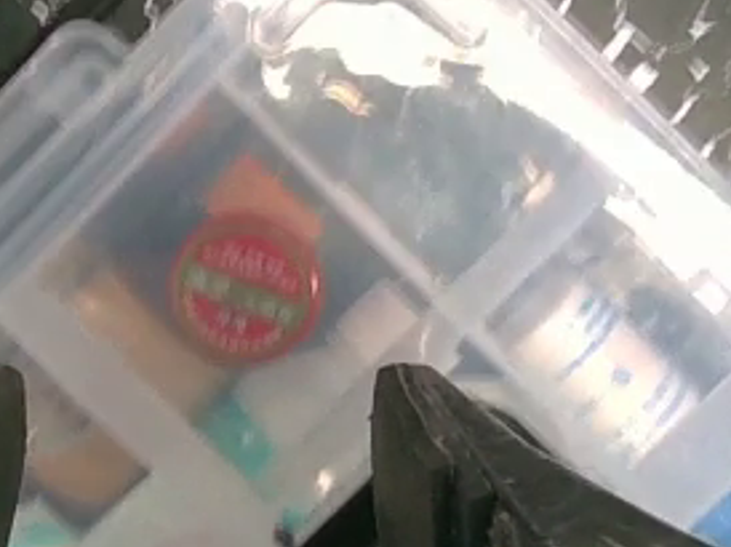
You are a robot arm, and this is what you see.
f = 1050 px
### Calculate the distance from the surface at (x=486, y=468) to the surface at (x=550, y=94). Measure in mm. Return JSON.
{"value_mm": 68}

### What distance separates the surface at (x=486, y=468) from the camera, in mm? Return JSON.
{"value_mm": 102}

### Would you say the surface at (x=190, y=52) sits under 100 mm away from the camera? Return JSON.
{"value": false}

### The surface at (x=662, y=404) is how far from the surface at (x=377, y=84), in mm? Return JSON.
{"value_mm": 63}

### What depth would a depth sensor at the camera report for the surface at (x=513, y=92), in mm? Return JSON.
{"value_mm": 151}

